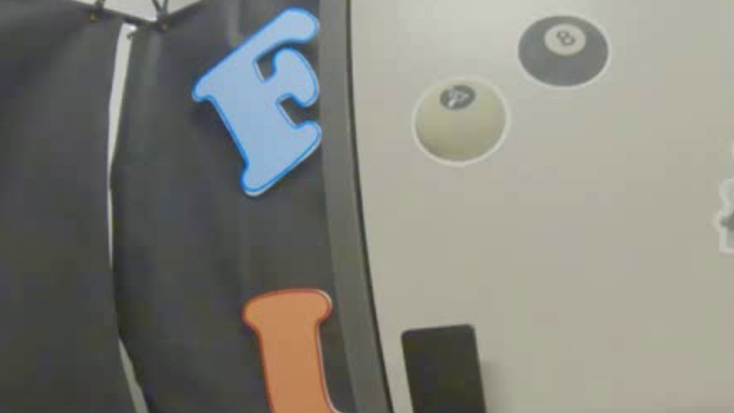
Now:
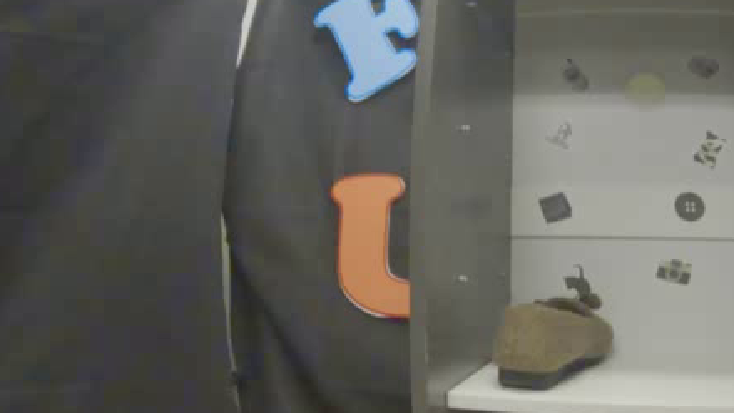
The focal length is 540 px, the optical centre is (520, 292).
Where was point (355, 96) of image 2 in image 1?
[253, 188]
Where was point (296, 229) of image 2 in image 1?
[213, 364]
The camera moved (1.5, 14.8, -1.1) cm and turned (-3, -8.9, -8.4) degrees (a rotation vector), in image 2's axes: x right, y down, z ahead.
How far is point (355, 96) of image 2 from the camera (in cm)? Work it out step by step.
Match in image 1: (253, 188)
Lens distortion: too large to triangulate
Depth: about 97.8 cm
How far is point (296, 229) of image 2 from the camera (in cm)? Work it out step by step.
Match in image 1: (213, 364)
Lens distortion: too large to triangulate
Depth: about 97.8 cm
